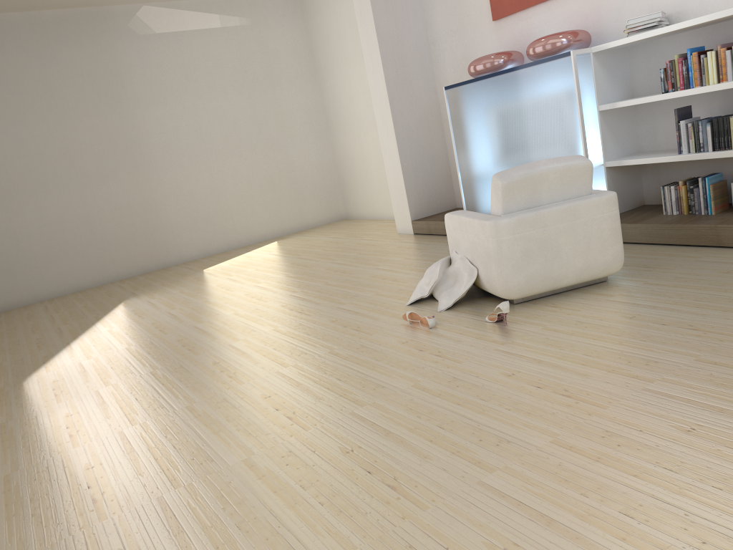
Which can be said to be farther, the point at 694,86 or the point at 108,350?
the point at 108,350

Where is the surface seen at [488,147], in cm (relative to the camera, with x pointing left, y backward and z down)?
(-118, -613, -123)

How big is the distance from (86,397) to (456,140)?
14.0 feet

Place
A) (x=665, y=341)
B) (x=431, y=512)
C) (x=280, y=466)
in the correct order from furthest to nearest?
(x=665, y=341)
(x=280, y=466)
(x=431, y=512)

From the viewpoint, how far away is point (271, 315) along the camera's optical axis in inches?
200

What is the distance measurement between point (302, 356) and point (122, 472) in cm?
134

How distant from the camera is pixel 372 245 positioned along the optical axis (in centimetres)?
743

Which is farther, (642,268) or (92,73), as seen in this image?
(92,73)

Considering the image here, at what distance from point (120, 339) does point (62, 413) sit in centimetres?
162

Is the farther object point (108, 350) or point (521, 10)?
point (521, 10)

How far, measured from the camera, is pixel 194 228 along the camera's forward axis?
9.27 metres

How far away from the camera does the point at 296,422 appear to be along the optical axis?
2.97m

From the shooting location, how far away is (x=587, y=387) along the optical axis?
273cm

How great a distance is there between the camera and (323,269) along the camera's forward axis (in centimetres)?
656

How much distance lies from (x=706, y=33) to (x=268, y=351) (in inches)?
158

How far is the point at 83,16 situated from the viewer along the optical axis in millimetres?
8314

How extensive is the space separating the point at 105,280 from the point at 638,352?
7.53 m

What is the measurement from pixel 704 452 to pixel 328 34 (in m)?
8.52

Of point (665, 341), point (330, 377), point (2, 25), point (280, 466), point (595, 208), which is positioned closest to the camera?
point (280, 466)

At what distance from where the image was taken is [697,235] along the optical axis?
4519 mm

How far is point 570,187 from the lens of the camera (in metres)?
4.01

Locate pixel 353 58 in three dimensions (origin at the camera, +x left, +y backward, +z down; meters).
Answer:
(0.19, -8.98, -3.06)

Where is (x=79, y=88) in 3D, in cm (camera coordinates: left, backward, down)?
(378, -836, -246)
